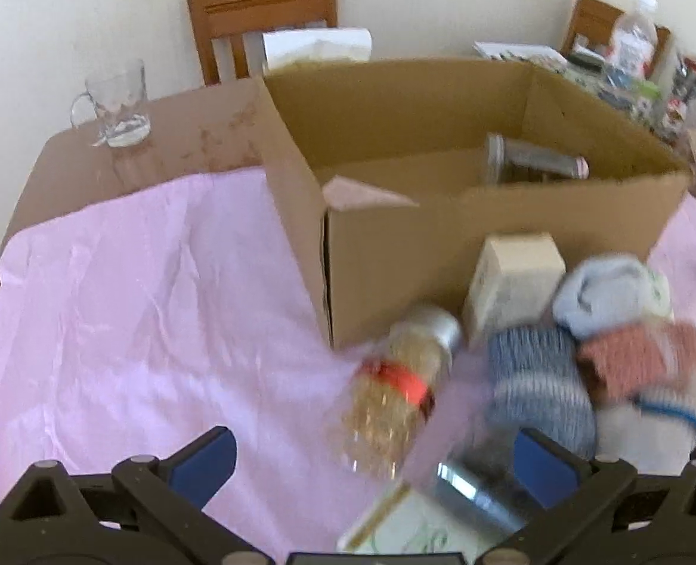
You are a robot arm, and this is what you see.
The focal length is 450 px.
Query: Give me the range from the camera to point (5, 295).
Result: Estimated at 12.3 inches.
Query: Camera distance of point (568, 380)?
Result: 8.4 inches or so.
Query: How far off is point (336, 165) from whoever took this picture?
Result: I'd estimate 16.8 inches.
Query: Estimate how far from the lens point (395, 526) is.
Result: It's about 7.1 inches away.
